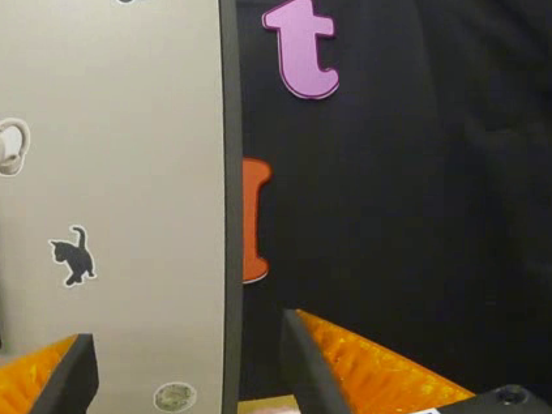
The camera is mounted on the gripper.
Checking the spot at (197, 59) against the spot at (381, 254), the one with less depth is the spot at (197, 59).
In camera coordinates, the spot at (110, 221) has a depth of 33.1 cm.
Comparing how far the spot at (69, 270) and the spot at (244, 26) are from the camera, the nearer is the spot at (69, 270).
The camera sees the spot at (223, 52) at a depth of 35.2 cm.
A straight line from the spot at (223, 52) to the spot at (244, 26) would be 59.6 cm long.
